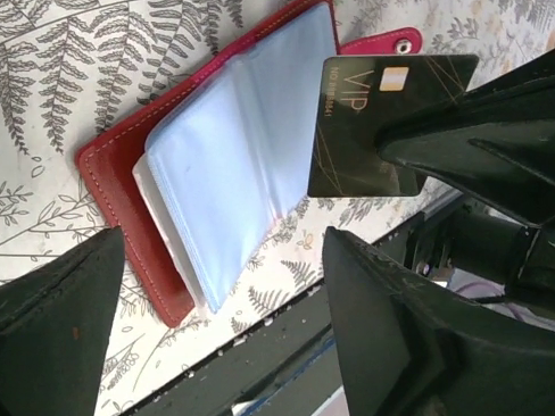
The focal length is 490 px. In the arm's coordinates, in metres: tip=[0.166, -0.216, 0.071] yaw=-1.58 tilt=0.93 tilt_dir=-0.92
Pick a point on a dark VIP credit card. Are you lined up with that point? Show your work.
Dark VIP credit card: pixel (379, 89)
Going straight down, the gripper lands at: (114, 190)
Gap right in the picture ≈ 0.075 m
Gap up in the picture ≈ 0.038 m
Picture right, in the arm's axes = (cos(yaw), sin(yaw)) = (cos(-1.58), sin(-1.58)) = (-0.009, -1.000)
Picture up, in the arm's axes = (-sin(yaw), cos(yaw)) = (1.000, -0.009)
Move = gap right × picture right + gap up × picture up = 0.075 × (-0.009, -1.000) + 0.038 × (1.000, -0.009) = (0.037, -0.075) m
Goal = tip + move = (0.166, -0.216) + (0.037, -0.075) = (0.203, -0.291) m
Length of the move = √(0.037² + (-0.075)²) = 0.084 m
Lined up (within 0.02 m)? 0.084 ≥ 0.02, so no
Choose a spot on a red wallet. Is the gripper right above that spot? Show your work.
Red wallet: pixel (107, 157)
Going straight down, the gripper lands at: (114, 190)
Gap right in the picture ≈ -0.002 m
Gap up in the picture ≈ 0.014 m
Picture right, in the arm's axes = (cos(yaw), sin(yaw)) = (cos(-1.58), sin(-1.58)) = (-0.009, -1.000)
Picture up, in the arm's axes = (-sin(yaw), cos(yaw)) = (1.000, -0.009)
Move = gap right × picture right + gap up × picture up = -0.002 × (-0.009, -1.000) + 0.014 × (1.000, -0.009) = (0.014, 0.002) m
Goal = tip + move = (0.166, -0.216) + (0.014, 0.002) = (0.180, -0.214) m
Length of the move = √(0.014² + 0.002²) = 0.014 m
Lined up (within 0.02 m)? 0.014 < 0.02, so yes
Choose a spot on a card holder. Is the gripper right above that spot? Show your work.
Card holder: pixel (231, 142)
Going straight down, the gripper lands at: (114, 190)
Gap right in the picture ≈ 0.054 m
Gap up in the picture ≈ 0.010 m
Picture right, in the arm's axes = (cos(yaw), sin(yaw)) = (cos(-1.58), sin(-1.58)) = (-0.009, -1.000)
Picture up, in the arm's axes = (-sin(yaw), cos(yaw)) = (1.000, -0.009)
Move = gap right × picture right + gap up × picture up = 0.054 × (-0.009, -1.000) + 0.010 × (1.000, -0.009) = (0.010, -0.054) m
Goal = tip + move = (0.166, -0.216) + (0.010, -0.054) = (0.176, -0.270) m
Length of the move = √(0.010² + (-0.054)²) = 0.055 m
Lined up (within 0.02 m)? 0.055 ≥ 0.02, so no
